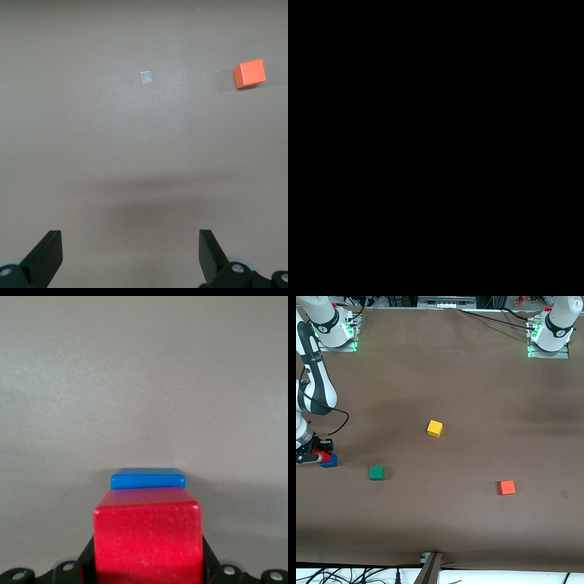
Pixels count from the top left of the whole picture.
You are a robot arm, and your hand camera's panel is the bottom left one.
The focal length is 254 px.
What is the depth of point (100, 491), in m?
0.215
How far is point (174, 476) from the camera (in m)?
0.172
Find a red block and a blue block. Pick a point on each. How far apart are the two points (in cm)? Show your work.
Red block: pixel (146, 552), depth ≈ 11.8 cm
Blue block: pixel (149, 478), depth ≈ 16.8 cm
Gap across the image ≈ 3.0 cm
Depth gap = 16.8 - 11.8 = 5.0 cm
Straight-line distance = √(gap across the image² + depth gap²) = √(3.0² + 5.0²) = 5.8 cm
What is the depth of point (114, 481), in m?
0.167
